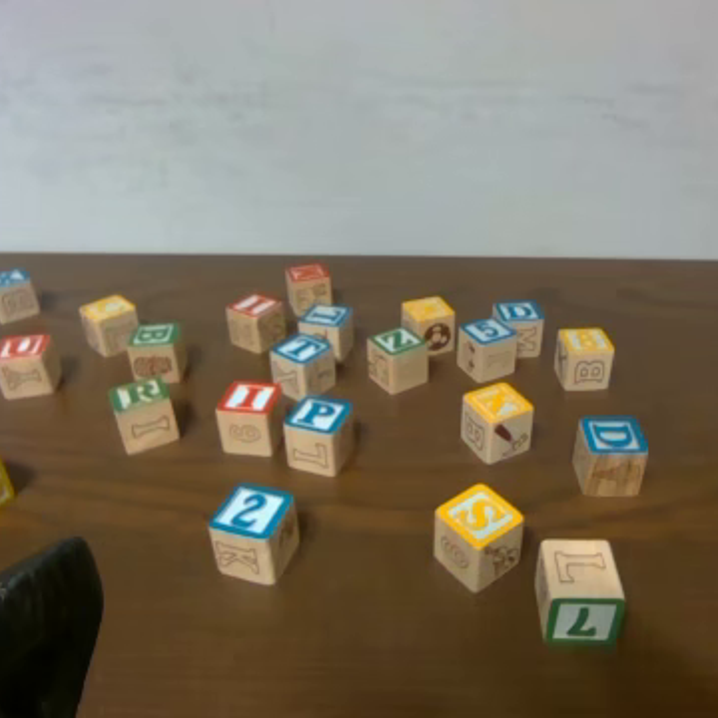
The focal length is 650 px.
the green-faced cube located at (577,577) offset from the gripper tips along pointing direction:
5.0 inches.
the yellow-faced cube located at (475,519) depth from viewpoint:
11.1 inches.
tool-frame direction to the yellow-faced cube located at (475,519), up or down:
Down.
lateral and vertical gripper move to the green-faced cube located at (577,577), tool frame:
Right 2.5 inches, down 4.6 inches.
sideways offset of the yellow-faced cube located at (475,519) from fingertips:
Right 0.9 inches.
